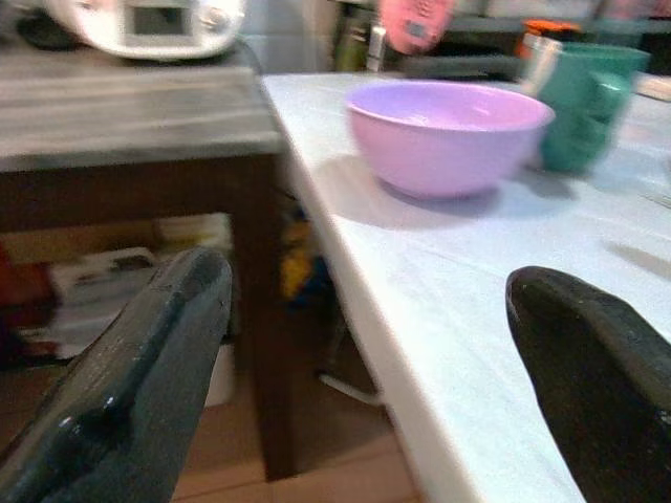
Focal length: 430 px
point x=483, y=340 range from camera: 19.3 centimeters
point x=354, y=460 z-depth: 88.4 centimeters
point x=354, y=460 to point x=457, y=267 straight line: 77.2 centimeters
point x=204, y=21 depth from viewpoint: 71.0 centimeters
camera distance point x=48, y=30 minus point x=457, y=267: 56.9 centimeters
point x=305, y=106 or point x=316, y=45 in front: Point x=305, y=106
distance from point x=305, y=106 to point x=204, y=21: 32.0 centimeters
